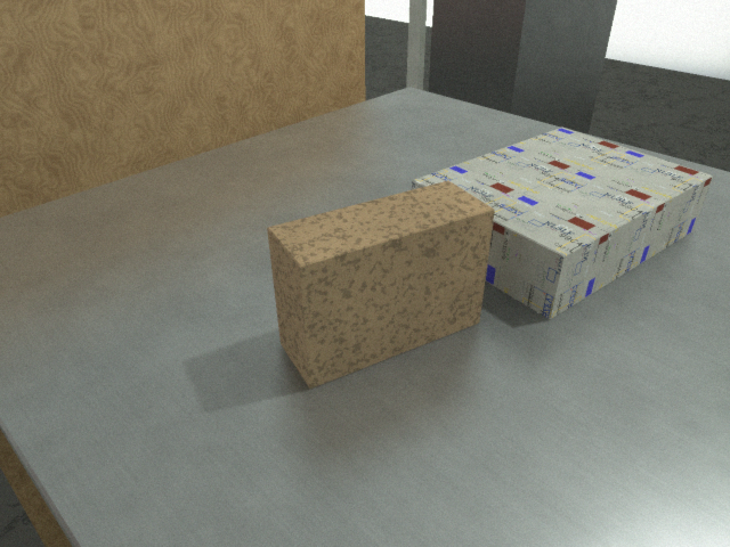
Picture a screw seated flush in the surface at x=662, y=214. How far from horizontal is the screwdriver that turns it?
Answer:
0 deg.
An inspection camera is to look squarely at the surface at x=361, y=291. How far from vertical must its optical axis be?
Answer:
90 deg.
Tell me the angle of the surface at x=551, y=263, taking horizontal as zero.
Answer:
90 deg.
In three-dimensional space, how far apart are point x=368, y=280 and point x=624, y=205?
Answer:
10 inches.
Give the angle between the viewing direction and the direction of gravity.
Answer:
56 deg.
